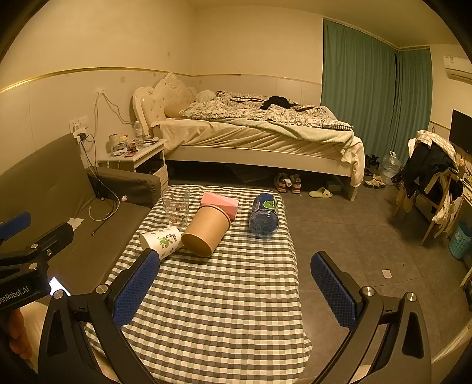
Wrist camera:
true length of the brown paper cup located at (210,223)	113 mm
the blue bottle located at (264,219) breadth	64 mm
width of the brown paper cup located at (210,223)	74 mm
